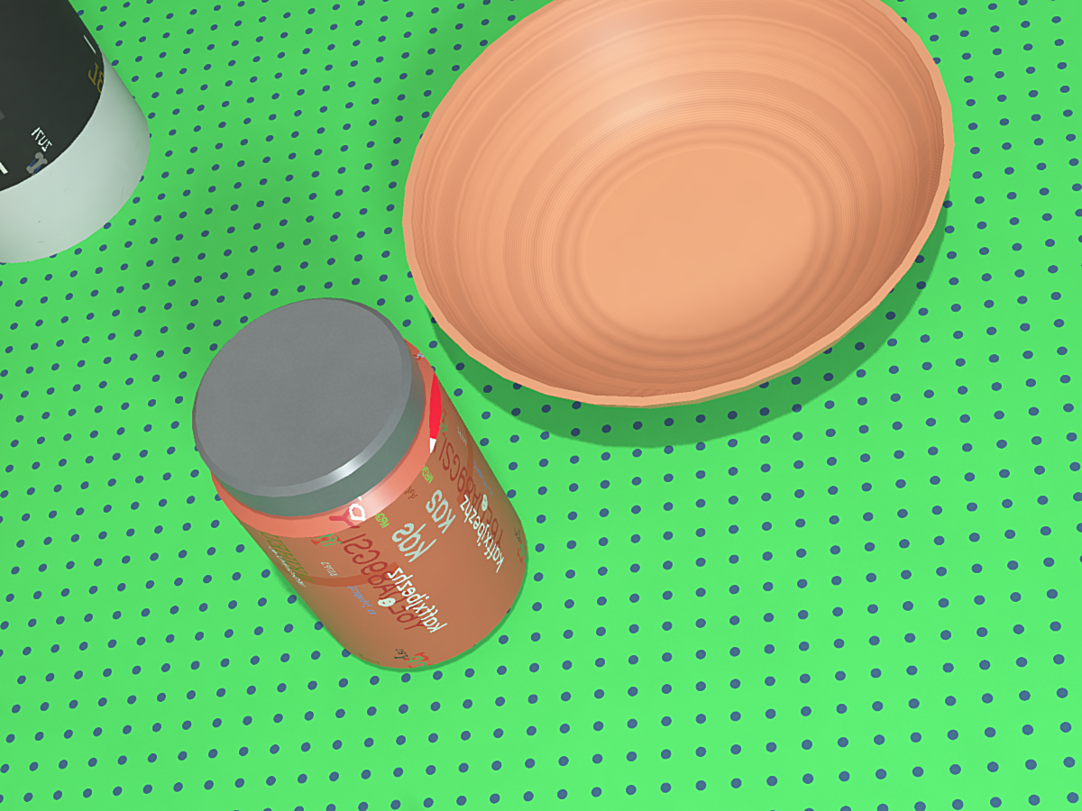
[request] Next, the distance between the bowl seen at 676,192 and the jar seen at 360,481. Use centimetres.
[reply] 20.2
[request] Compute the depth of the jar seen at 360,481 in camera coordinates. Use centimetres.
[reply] 54.8
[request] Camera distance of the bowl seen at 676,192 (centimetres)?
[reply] 70.0
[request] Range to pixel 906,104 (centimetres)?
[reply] 66.0
